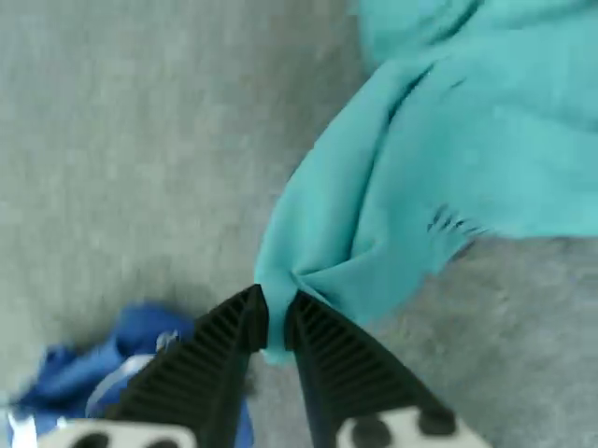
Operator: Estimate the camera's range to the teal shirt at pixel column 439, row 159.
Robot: About 214 millimetres.
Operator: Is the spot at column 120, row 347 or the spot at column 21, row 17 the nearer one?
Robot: The spot at column 120, row 347.
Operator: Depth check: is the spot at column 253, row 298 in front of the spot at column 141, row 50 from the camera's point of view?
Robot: Yes.
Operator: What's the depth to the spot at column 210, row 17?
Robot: About 265 millimetres.
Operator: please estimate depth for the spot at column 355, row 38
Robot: About 250 millimetres.
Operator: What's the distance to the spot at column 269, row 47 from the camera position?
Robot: About 259 millimetres.
